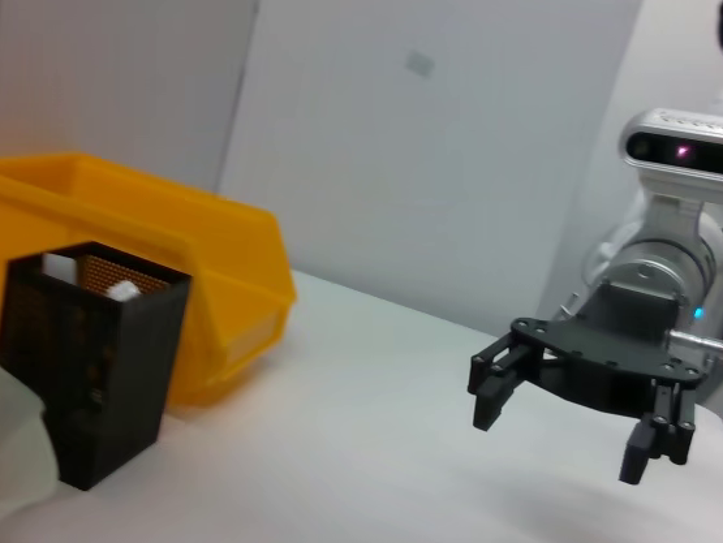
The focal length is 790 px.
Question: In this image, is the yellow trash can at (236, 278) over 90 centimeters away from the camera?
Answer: No.

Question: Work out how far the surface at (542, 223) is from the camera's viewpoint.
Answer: About 88.7 centimeters.

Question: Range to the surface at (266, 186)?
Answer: About 94.4 centimeters.

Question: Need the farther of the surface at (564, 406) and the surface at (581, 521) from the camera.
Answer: The surface at (564, 406).

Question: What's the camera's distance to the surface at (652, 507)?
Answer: About 57.7 centimeters.

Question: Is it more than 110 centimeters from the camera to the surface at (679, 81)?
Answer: Yes.

